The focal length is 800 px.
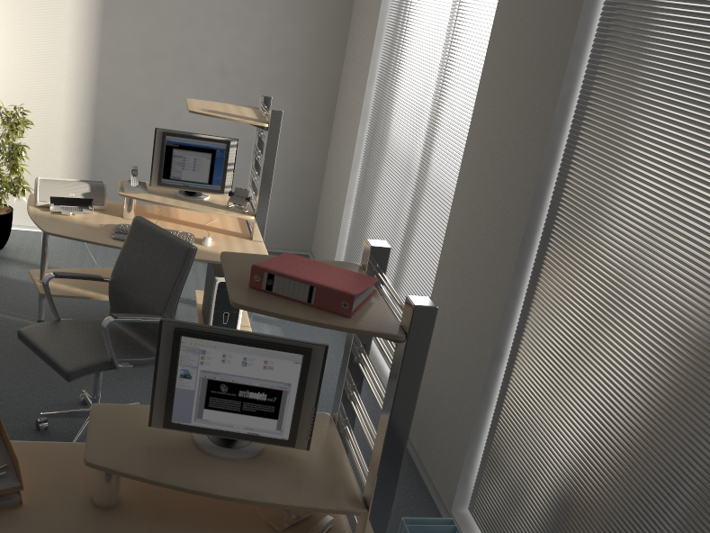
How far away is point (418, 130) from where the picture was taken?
497cm

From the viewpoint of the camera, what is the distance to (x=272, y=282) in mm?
2299

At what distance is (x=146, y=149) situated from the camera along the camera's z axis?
6458 millimetres

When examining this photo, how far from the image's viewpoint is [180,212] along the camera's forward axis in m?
5.24

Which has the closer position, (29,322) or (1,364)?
(1,364)

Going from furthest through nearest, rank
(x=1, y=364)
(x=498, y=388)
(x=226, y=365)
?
(x=1, y=364) → (x=498, y=388) → (x=226, y=365)

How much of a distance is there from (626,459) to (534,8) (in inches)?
75.5

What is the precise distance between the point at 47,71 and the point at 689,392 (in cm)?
528

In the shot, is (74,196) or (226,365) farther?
(74,196)

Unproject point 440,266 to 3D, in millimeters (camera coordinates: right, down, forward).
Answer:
(452, 2, 4261)

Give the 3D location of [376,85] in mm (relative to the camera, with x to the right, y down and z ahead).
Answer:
(158, -1333, 5848)

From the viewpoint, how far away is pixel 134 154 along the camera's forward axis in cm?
645

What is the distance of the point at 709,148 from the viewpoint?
8.16ft

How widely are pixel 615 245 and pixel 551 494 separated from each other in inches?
40.4

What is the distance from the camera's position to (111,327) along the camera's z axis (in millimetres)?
4057

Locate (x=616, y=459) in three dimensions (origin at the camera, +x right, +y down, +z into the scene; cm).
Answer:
(90, 66, 281)

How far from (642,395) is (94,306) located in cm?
381

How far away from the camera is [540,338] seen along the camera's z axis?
3.36 m

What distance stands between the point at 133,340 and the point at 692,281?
2.61 m

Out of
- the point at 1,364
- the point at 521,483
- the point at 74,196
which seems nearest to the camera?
the point at 521,483

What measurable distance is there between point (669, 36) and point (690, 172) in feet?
1.62

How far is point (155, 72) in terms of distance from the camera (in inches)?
246

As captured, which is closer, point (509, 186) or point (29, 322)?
point (509, 186)
